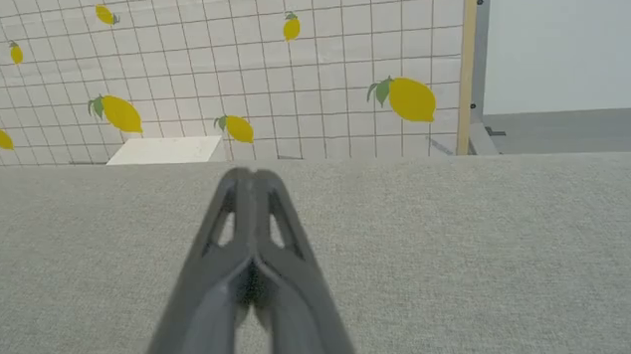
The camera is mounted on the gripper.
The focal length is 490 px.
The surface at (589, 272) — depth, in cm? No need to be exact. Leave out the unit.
30
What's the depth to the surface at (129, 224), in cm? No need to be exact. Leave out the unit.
37
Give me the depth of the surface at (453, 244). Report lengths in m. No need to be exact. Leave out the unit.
0.33
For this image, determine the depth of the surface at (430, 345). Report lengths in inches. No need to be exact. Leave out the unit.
10
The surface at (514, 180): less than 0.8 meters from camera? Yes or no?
yes
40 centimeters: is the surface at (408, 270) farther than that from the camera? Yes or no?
no
